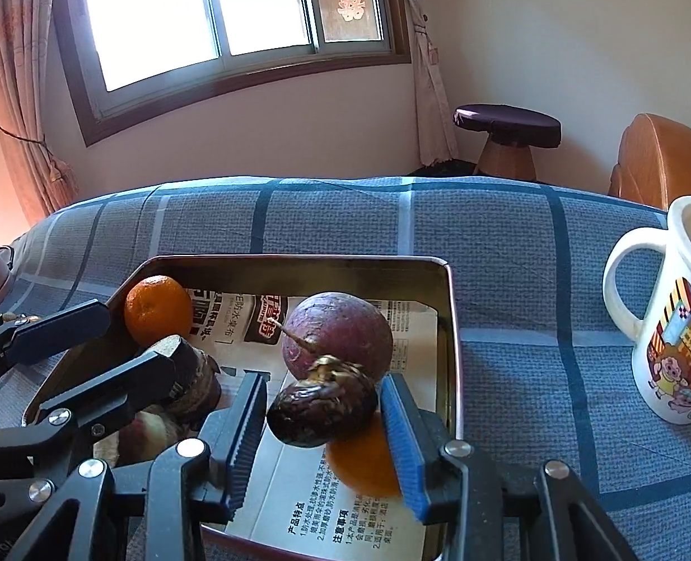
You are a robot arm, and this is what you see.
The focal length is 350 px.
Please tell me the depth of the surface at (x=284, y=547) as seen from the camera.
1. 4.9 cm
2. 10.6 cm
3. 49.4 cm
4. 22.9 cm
2. 10.6 cm
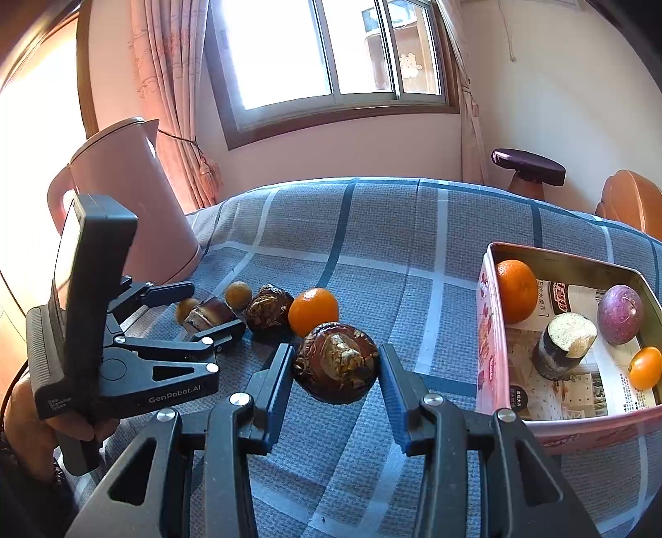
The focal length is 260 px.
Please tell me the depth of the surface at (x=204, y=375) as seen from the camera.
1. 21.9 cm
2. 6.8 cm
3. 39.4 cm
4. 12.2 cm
4. 12.2 cm
